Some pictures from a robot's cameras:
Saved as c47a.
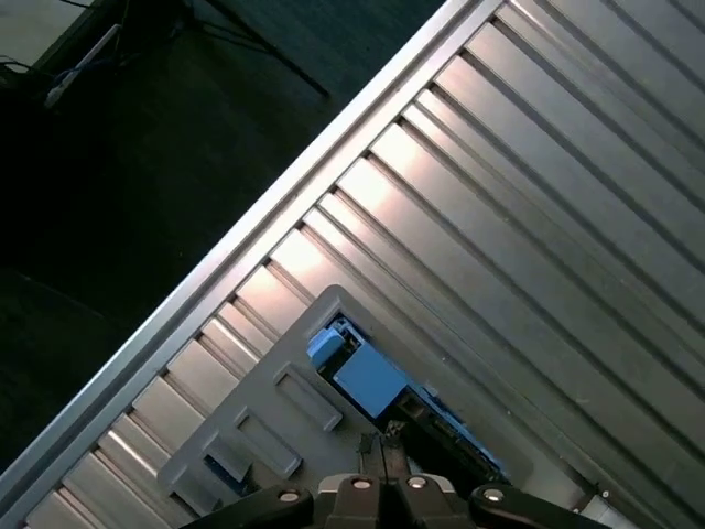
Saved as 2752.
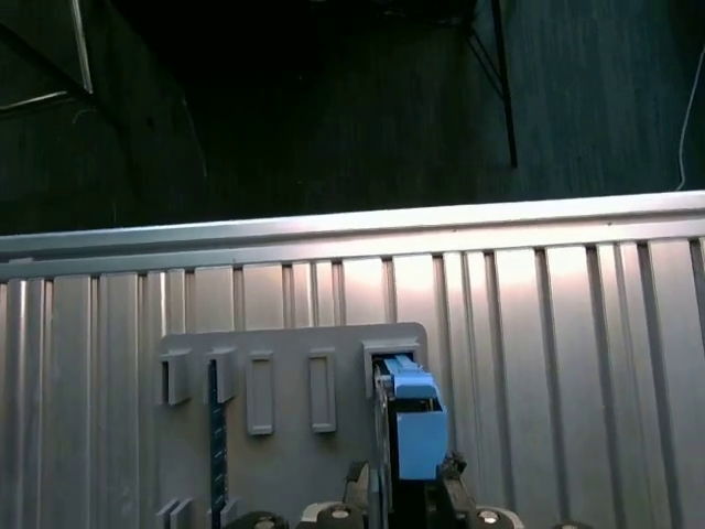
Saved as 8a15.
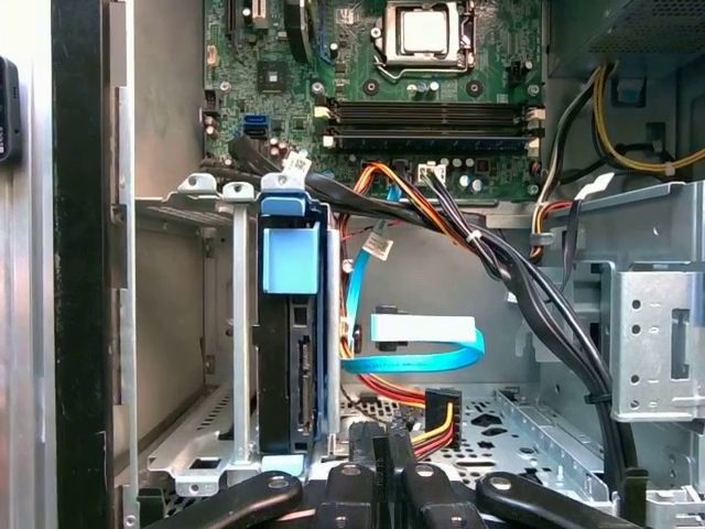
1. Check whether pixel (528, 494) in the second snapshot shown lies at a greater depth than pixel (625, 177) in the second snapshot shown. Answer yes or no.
no
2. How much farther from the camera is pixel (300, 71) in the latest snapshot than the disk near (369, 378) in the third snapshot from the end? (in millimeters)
123 millimeters
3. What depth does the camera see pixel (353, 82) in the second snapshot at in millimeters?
1144 millimeters
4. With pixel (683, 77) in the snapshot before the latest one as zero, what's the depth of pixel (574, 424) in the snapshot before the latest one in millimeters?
-802 millimeters
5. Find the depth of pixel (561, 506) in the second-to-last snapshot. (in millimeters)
322 millimeters
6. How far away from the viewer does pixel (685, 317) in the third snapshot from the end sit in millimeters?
353 millimeters
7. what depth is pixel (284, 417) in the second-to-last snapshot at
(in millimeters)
316 millimeters
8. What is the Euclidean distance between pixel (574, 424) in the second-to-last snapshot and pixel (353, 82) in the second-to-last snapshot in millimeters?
1033 millimeters
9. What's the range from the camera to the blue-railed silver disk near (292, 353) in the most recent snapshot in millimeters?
180 millimeters
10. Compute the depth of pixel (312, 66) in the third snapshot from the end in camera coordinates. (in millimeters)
1169 millimeters
